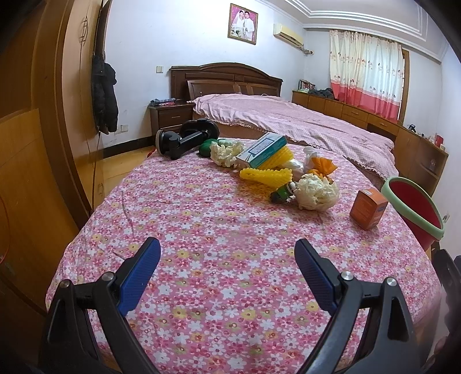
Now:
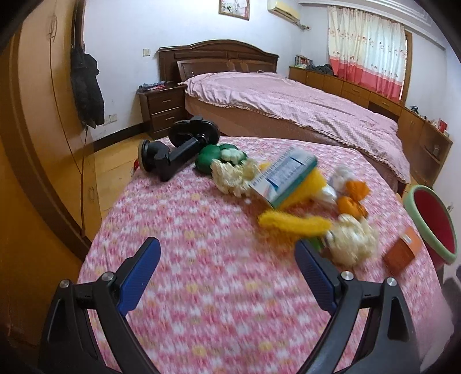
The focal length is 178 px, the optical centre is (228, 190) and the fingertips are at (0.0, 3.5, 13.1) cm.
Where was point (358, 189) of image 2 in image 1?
[324, 164]
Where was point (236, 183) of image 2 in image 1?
[227, 157]
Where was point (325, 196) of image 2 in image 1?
[294, 166]
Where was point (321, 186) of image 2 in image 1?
[290, 158]
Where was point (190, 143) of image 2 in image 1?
[196, 134]
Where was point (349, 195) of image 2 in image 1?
[316, 168]
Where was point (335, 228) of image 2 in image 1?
[298, 179]
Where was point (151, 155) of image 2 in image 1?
[166, 140]
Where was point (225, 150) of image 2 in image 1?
[221, 140]
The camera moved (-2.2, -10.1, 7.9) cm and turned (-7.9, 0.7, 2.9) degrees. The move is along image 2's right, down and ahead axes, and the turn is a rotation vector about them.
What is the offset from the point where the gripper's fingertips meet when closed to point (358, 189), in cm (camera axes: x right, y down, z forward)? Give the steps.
In image 1: (324, 164)
Lens distortion: too large to triangulate
Estimated depth ≈ 21.7 cm
Right of the camera ≈ 19.8 cm
Down from the camera ≈ -0.2 cm
Offset = (right, down, depth) - fingertips = (19.8, -0.2, 21.7) - (0.0, 3.5, 13.1) = (19.8, -3.7, 8.6) cm
Between the fingers? no
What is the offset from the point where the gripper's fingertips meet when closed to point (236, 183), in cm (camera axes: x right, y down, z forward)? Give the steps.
In image 1: (227, 157)
Lens distortion: small
Without the rotation = (227, 157) rotated by (7.9, -0.7, -2.9) degrees = (222, 131)
Parallax in y = 131 - 183 = -52 px
Pixels from centre = 131 - 190 = -59 px
Depth = (focal length × move down - pixels from centre × move ahead) / parallax = (178 × (-10.1) - (-59) × 7.9) / (-52) = (-1797.8 - (-466.1)) / (-52) = -1331.7 / (-52) = 25.6 cm
Right of the camera = (x - centre x) × depth / focal length = (236 - 228) × 25.6 / 178 = 1.2 cm
Down from the camera = (y - centre y) × depth / focal length = (183 - 190) × 25.6 / 178 = -1.0 cm
Offset = (right, down, depth) - fingertips = (1.2, -1.0, 25.6) - (0.0, 3.5, 13.1) = (1.2, -4.5, 12.5) cm
Between the fingers? no
